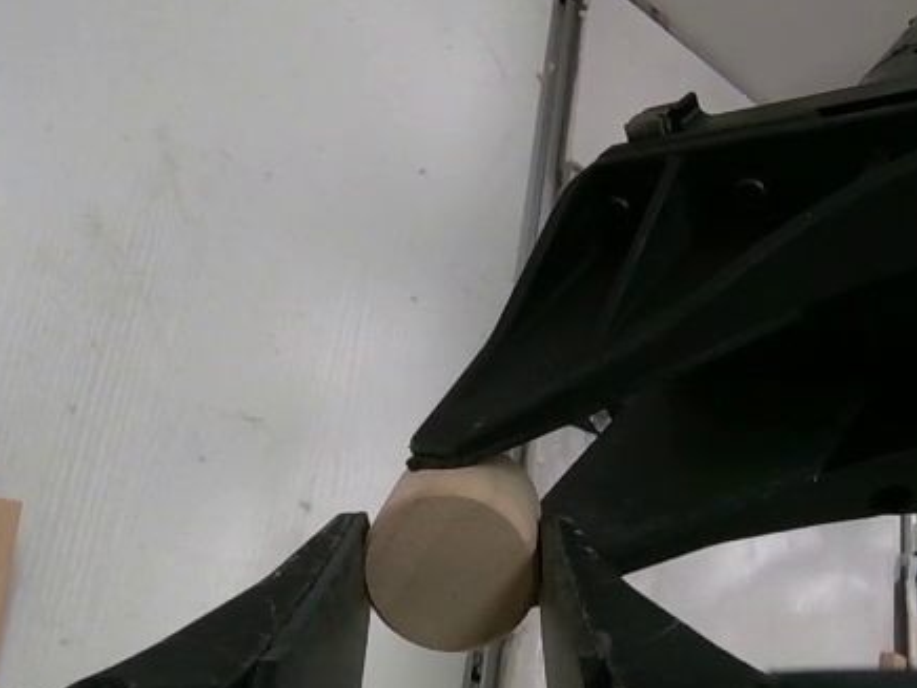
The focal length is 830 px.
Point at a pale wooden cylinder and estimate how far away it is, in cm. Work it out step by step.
Pixel: (453, 556)
Edge pixels: (453, 470), (453, 651)
Size in the image = 651 - 470 = 181 px
Real size ≈ 3.1 cm
Distance from the camera = focal length * real size / size in the image = 830 * 3.1 / 181 = 14.2 cm
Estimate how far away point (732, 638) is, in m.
0.635
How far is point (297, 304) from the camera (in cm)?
46.0
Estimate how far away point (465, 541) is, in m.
0.135
